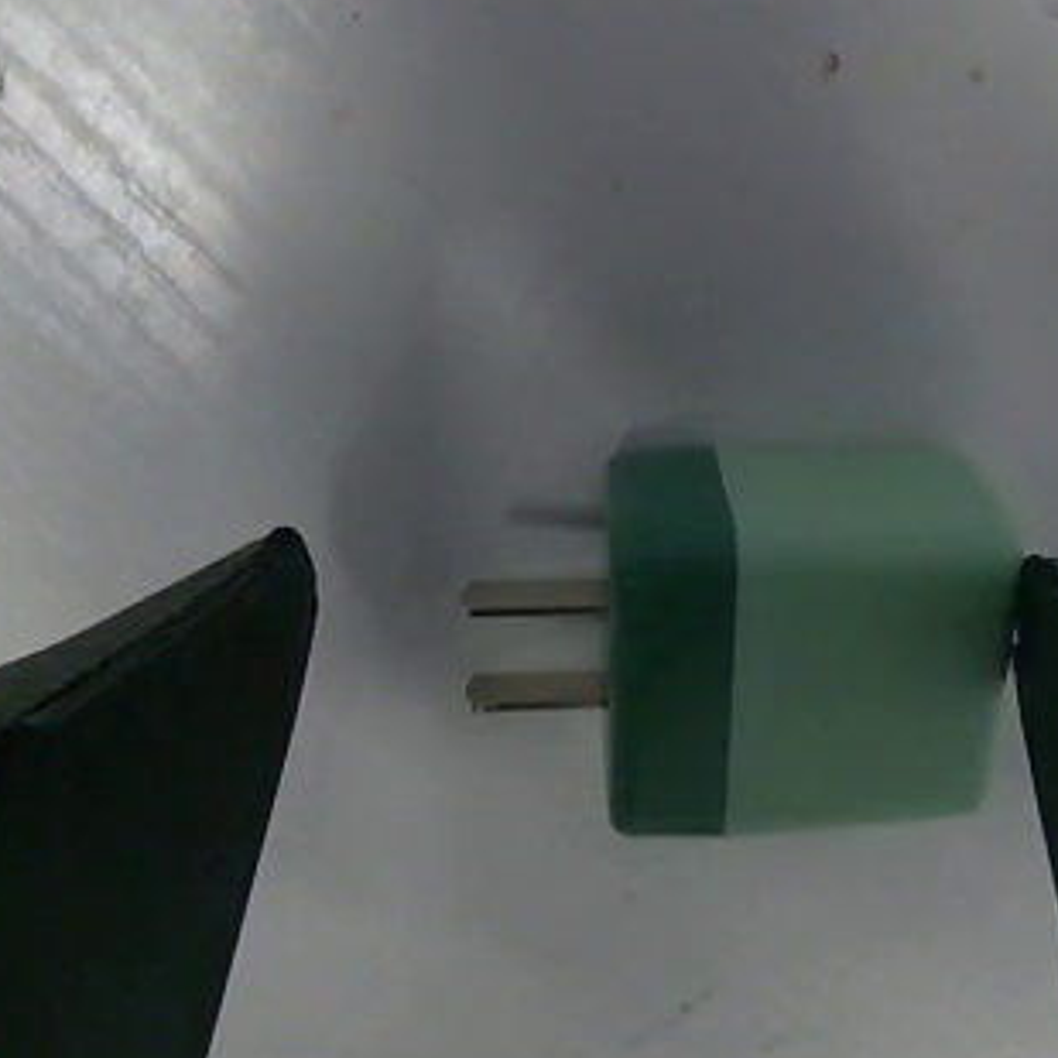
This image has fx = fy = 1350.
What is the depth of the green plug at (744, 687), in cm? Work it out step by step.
Real span ≈ 4.4 cm
Opposite edges: (744, 446), (744, 830)
Span in pixels = 830 - 446 = 384 px
Depth = focal length · real span / span in pixels = 1350 · 4.4 / 384 = 15.5 cm
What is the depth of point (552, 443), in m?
0.16
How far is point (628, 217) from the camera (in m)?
0.15
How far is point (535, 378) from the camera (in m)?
0.15
